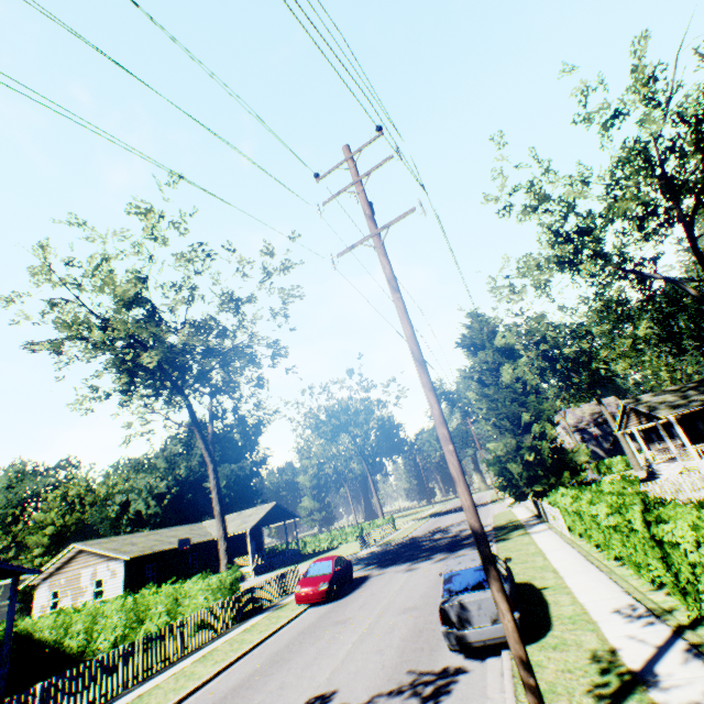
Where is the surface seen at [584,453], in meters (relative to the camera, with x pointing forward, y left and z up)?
(24.23, -16.02, -7.01)

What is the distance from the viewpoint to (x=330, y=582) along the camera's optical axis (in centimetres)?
1700

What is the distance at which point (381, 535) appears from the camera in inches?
1585

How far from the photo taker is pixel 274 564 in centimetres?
3769

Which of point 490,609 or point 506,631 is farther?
point 490,609

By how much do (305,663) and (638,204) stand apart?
2648 centimetres

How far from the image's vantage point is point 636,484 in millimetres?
17875

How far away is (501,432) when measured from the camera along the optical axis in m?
26.7

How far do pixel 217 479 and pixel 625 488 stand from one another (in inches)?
906

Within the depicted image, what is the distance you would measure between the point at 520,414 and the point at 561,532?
921 centimetres

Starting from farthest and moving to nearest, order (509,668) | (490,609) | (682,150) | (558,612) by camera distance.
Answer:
(682,150), (558,612), (490,609), (509,668)

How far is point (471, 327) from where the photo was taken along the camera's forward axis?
97.6 feet

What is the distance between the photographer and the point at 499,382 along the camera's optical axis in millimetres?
25953

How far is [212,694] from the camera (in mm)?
9633

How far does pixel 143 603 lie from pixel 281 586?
715 cm

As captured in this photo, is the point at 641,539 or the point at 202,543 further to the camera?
the point at 202,543

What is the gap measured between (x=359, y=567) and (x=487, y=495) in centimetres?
5844

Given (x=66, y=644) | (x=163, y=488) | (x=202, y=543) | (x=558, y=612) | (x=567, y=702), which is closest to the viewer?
(x=567, y=702)

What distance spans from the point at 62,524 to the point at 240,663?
8110 centimetres

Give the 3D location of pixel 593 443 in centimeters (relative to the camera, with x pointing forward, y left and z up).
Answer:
(5962, -4090, -1556)

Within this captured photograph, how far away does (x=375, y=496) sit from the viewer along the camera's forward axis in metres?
50.1

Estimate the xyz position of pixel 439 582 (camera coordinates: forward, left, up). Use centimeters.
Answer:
(1503, -373, -984)

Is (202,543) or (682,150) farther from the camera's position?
(202,543)
